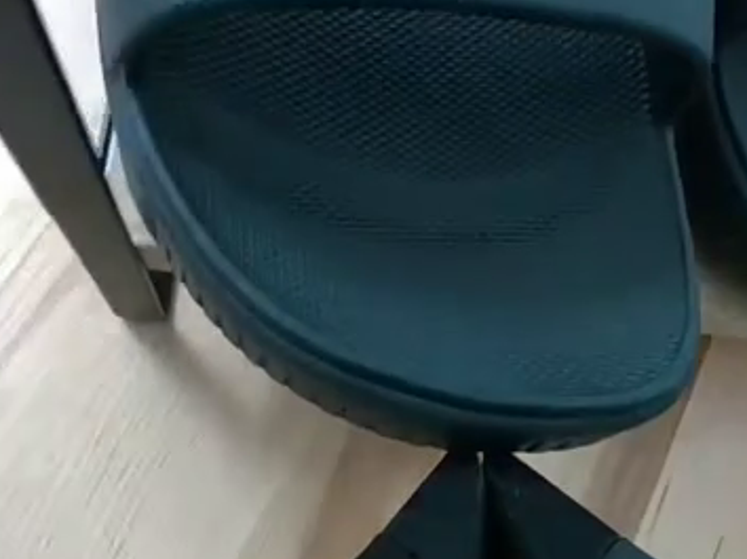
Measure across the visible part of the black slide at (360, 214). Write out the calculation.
Physical span ≈ 8.7 cm
Edges: (144, 214), (684, 214)
Span in pixels = 684 - 144 = 540 px
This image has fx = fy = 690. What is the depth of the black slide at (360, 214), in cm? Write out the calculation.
Distance from the camera = focal length · physical span / span in pixels = 690 · 8.7 / 540 = 11.1 cm
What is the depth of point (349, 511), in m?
0.17
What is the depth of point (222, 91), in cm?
9.5
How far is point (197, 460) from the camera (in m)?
0.16
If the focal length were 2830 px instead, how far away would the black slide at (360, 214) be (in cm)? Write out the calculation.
Distance from the camera = focal length · physical span / span in pixels = 2830 · 8.7 / 540 = 45.6 cm
